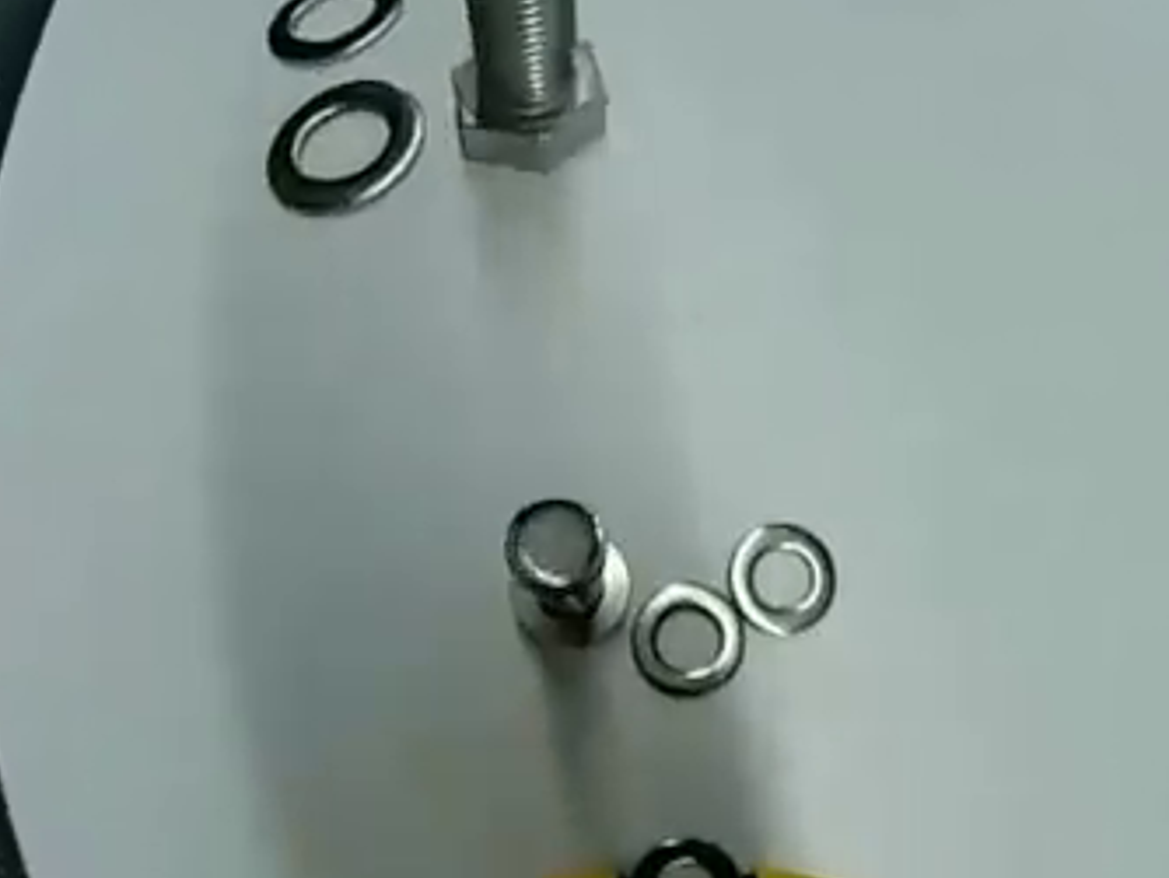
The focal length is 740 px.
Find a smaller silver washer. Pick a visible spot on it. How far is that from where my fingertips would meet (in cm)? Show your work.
Where the fingertips would meet: pixel (712, 857), depth ≈ 12.8 cm
Smaller silver washer: pixel (680, 676), depth ≈ 12.5 cm
Ahead = object depth − fingertip depth = 12.5 − 12.8 = -0.3 cm
Right of the fingertips ≈ -0.6 cm
Down from the fingertips ≈ -3.5 cm
Straight-line distance = √(ahead² + right² + down²) = √((-0.3)² + (-0.6)² + (-3.5)²) = 3.6 cm
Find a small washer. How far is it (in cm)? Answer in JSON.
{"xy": [306, 194], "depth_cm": 12.9}
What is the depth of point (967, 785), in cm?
12.8
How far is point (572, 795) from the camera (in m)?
0.123
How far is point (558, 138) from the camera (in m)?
0.128
